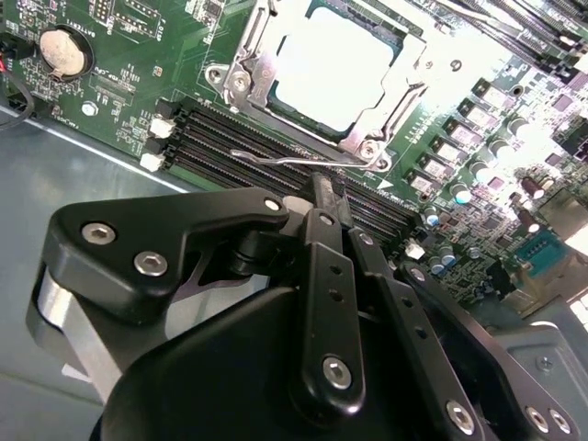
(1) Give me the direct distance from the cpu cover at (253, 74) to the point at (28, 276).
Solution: 120 mm
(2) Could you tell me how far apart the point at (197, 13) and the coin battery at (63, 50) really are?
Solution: 65 mm
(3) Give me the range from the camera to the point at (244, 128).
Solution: 184 mm
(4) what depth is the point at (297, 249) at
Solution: 107 mm
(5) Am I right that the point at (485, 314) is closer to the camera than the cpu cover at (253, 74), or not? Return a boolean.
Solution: False
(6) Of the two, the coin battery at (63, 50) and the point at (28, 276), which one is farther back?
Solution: The coin battery at (63, 50)
